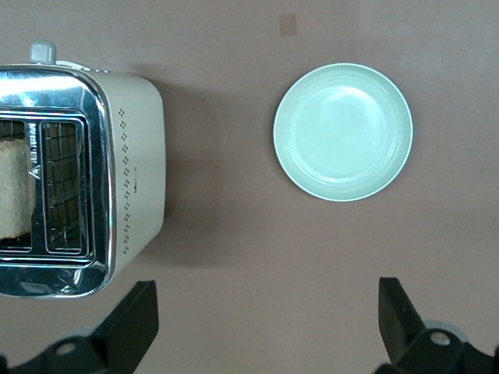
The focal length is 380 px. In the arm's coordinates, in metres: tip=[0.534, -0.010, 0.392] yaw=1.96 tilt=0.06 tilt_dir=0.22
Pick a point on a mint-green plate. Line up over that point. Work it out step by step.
Mint-green plate: at (343, 128)
Where the gripper would land: (289, 150)
Gap right in the picture ~ 0.080 m
Gap up in the picture ~ 0.031 m
Picture right, in the arm's axes = (cos(yaw), sin(yaw)) = (cos(1.96), sin(1.96)) = (-0.379, 0.925)
Picture up, in the arm's axes = (-sin(yaw), cos(yaw)) = (-0.925, -0.379)
Move = gap right * picture right + gap up * picture up = 0.080 * (-0.379, 0.925) + 0.031 * (-0.925, -0.379) = (-0.059, 0.062) m
New position = tip + move = (0.534, -0.010) + (-0.059, 0.062) = (0.475, 0.052) m
Length of the move = sqrt((-0.059)**2 + 0.062**2) = 0.086 m
Lined up to begin with (within 0.02 m)? 0.086 >= 0.02, so no
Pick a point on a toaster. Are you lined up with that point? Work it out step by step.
Toaster: at (90, 123)
Where the gripper would land: (289, 150)
Gap right in the picture ~ -0.196 m
Gap up in the picture ~ 0.058 m
Picture right, in the arm's axes = (cos(yaw), sin(yaw)) = (cos(1.96), sin(1.96)) = (-0.379, 0.925)
Picture up, in the arm's axes = (-sin(yaw), cos(yaw)) = (-0.925, -0.379)
Move = gap right * picture right + gap up * picture up = -0.196 * (-0.379, 0.925) + 0.058 * (-0.925, -0.379) = (0.021, -0.203) m
New position = tip + move = (0.534, -0.010) + (0.021, -0.203) = (0.555, -0.213) m
Length of the move = sqrt(0.021**2 + (-0.203)**2) = 0.204 m
Lined up (within 0.02 m)? 0.204 >= 0.02, so no
